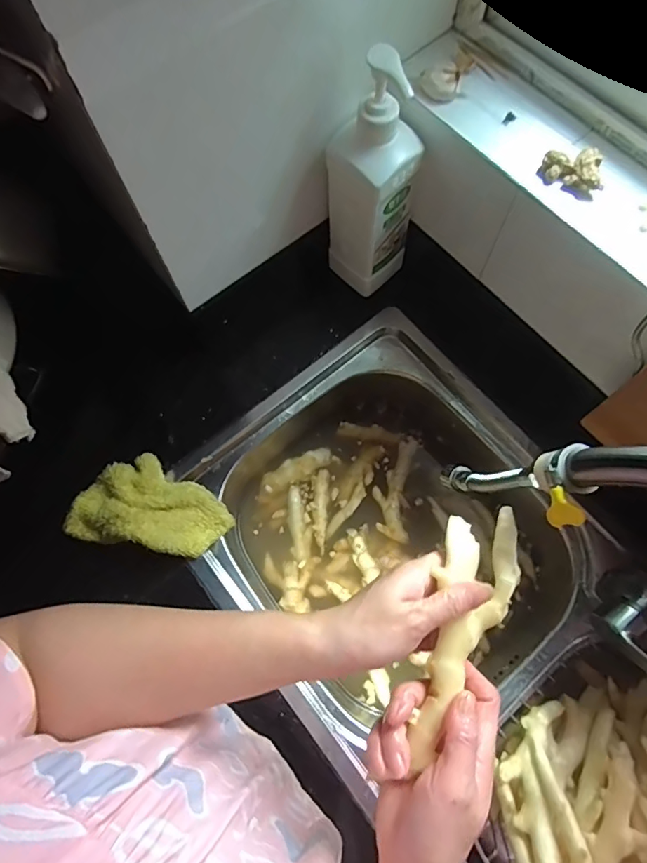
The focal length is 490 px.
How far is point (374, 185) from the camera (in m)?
0.504
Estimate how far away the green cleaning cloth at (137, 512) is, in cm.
57.1
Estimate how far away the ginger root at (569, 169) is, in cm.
43.6
